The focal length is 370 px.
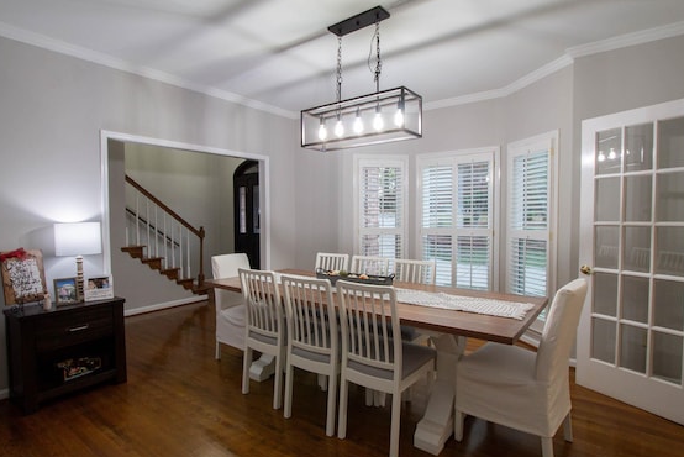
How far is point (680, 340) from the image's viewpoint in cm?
242

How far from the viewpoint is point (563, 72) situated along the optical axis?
3.35m

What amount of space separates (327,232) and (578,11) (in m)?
3.46

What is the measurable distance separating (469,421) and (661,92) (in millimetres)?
2874

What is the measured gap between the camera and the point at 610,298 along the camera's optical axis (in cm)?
280

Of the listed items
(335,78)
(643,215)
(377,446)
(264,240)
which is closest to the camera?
(377,446)

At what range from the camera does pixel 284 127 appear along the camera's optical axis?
4961 mm

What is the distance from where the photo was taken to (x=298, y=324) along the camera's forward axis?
98.4 inches

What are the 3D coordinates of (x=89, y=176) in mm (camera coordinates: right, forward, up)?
(-2188, 3188, 453)

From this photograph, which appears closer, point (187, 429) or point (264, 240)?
point (187, 429)

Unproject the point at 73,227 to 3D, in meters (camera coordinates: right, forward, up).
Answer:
(-2.07, 2.83, 0.00)

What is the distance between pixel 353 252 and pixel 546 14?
3.14 meters

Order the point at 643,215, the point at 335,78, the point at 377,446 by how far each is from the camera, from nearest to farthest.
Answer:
the point at 377,446 → the point at 643,215 → the point at 335,78

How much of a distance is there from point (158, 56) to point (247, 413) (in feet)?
10.00

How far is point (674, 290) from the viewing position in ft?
8.10

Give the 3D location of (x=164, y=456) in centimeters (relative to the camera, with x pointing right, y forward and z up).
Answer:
(-101, 208, -130)

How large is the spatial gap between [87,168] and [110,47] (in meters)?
1.03

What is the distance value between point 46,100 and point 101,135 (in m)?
0.44

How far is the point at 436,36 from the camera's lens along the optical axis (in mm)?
2896

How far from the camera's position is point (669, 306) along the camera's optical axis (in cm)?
249

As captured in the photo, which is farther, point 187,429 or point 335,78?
point 335,78

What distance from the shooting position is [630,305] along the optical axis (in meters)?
2.68

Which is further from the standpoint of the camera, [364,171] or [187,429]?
[364,171]
